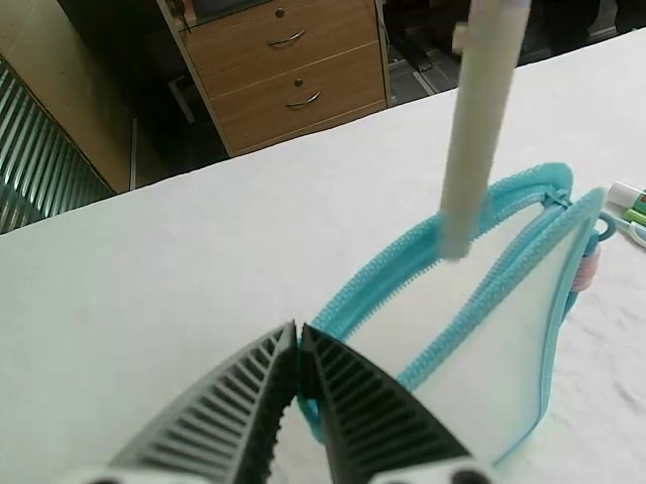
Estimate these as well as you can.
<question>How long would a straight line from the wooden drawer cabinet at (x=289, y=77) to the surface at (x=355, y=37) be? Report lengths in cm. Leave out the unit.</question>
<answer>26</answer>
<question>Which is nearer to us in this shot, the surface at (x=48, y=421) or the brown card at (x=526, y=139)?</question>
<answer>not found</answer>
